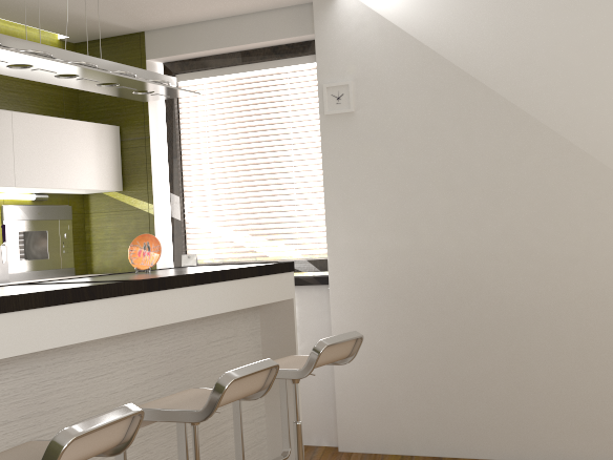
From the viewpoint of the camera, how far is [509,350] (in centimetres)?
507

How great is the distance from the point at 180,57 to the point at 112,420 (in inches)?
161

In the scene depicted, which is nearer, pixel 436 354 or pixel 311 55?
pixel 436 354

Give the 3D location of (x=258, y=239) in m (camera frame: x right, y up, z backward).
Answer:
(-0.31, -0.06, -5.98)

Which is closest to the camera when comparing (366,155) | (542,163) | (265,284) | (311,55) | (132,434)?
(132,434)

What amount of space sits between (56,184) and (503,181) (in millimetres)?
2593

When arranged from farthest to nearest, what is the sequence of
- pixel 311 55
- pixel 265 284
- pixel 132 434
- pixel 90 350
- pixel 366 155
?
pixel 311 55 > pixel 366 155 > pixel 265 284 > pixel 90 350 > pixel 132 434

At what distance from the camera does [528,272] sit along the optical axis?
5.02 meters

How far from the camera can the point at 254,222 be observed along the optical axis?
6.01 metres

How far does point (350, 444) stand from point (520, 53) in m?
2.40

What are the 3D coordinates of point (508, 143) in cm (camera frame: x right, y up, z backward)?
(109, 47, -505)

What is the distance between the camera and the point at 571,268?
4.93 metres

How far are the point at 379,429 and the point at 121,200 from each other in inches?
89.3

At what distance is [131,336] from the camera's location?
12.9ft

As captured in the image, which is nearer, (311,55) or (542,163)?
(542,163)

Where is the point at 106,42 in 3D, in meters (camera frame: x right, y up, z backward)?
(-1.35, 1.26, -6.19)

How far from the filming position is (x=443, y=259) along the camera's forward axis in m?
5.20

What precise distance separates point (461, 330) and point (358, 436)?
34.6 inches

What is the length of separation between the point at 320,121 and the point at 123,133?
1.47 meters

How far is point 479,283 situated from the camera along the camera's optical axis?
5.13 m

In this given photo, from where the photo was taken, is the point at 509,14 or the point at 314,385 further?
the point at 314,385

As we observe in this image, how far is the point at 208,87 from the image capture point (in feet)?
20.1

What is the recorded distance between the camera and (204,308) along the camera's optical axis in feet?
13.4
